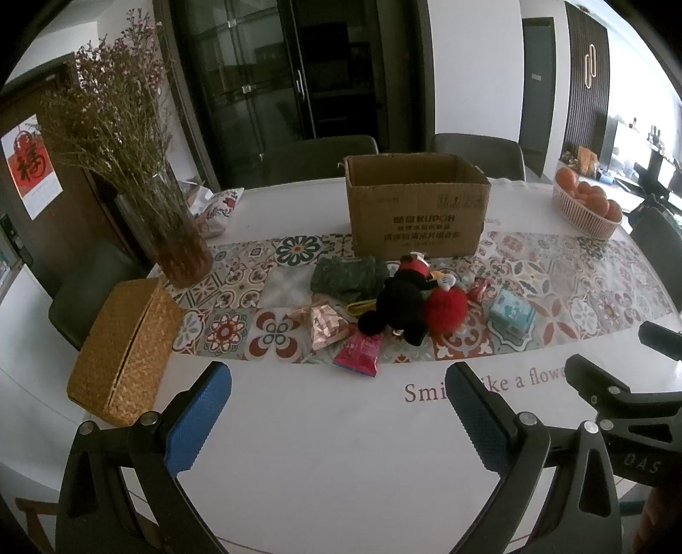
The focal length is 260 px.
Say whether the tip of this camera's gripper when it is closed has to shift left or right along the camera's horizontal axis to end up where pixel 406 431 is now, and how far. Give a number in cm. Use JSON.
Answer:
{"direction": "right", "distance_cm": 8.2}

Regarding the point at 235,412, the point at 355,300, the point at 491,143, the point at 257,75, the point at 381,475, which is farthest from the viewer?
the point at 257,75

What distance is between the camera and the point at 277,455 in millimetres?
271

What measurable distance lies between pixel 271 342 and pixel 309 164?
1.945 feet

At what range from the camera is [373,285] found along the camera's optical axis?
0.41 metres

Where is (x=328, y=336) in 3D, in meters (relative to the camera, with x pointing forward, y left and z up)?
(0.361, 0.013, -0.065)

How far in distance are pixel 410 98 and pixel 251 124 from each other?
3.454 ft

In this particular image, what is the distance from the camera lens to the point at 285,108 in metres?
1.33

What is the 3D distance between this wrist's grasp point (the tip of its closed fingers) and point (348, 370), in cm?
22.2

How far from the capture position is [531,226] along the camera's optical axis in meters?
0.50

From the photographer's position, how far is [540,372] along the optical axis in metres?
0.28

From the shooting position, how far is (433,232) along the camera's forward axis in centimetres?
41.4

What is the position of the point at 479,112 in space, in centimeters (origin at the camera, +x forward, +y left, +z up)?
(112.4, -84.3, 105.4)

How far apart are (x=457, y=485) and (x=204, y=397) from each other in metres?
0.29

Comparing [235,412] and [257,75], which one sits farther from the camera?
[257,75]

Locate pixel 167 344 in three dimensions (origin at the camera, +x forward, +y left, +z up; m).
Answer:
(0.381, 0.298, -0.096)

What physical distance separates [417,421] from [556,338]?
0.892 ft

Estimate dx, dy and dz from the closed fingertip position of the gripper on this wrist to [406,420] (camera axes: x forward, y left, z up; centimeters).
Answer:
(15.2, -8.3, -12.4)

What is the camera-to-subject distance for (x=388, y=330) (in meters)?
0.37

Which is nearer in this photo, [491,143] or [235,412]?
[235,412]

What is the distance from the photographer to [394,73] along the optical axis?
1.20 metres

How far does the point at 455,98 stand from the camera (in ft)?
3.58

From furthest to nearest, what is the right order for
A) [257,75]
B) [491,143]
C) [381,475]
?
[257,75] > [491,143] > [381,475]

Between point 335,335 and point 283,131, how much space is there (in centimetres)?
158.0

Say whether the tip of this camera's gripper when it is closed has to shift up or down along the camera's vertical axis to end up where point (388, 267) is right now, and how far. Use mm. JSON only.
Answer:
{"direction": "up", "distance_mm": 74}

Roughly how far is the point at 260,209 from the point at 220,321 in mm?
369

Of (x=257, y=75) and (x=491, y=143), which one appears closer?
(x=491, y=143)
